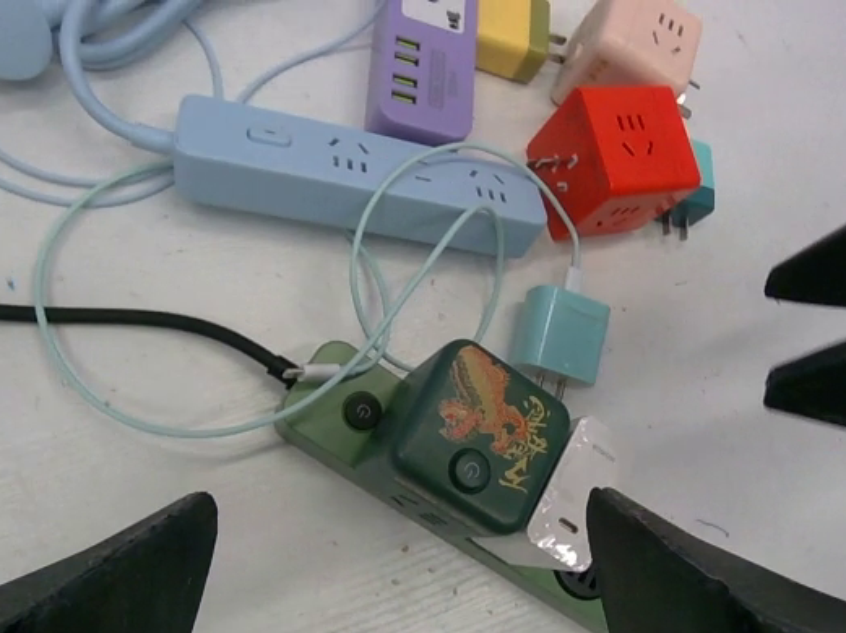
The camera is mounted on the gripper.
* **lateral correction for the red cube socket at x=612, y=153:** right
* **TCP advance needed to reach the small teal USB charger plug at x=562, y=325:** 15.2 cm
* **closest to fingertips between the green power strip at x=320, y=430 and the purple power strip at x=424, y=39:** the green power strip
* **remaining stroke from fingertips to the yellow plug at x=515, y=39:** 29.0 cm
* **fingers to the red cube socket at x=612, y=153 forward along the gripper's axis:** 20.9 cm
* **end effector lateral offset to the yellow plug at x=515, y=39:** 5.2 cm to the right
